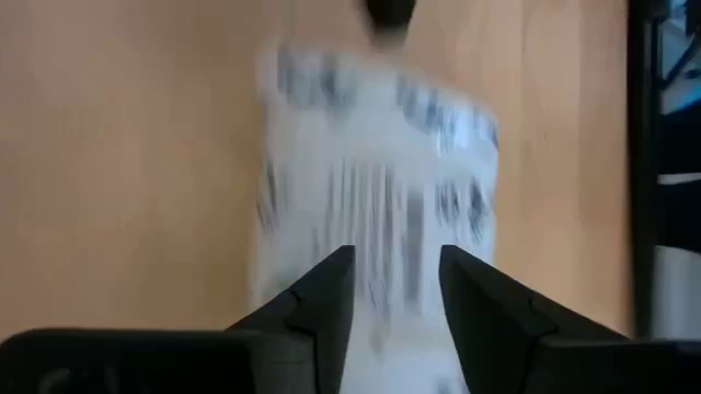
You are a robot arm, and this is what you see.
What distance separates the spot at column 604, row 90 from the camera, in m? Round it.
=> approximately 0.25 m
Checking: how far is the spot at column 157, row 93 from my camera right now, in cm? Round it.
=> approximately 16 cm
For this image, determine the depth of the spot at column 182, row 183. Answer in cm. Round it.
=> approximately 16 cm
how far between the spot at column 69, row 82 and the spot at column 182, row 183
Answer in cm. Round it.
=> approximately 6 cm
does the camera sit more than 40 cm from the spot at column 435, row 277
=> no
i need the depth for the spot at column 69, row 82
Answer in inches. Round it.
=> approximately 6 in
